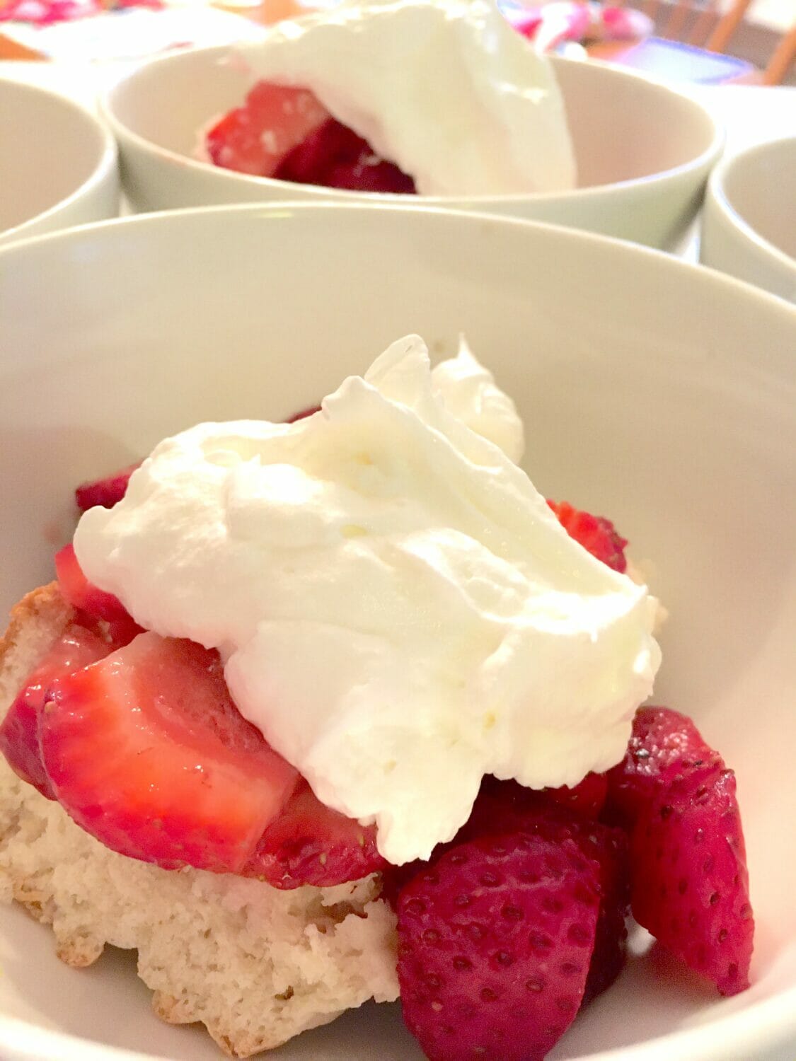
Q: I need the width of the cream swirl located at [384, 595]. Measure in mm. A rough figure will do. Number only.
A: 76
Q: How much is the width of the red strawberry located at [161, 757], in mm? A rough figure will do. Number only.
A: 27
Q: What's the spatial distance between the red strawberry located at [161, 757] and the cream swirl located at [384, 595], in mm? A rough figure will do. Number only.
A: 37
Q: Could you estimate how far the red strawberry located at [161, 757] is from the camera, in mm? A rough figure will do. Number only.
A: 218
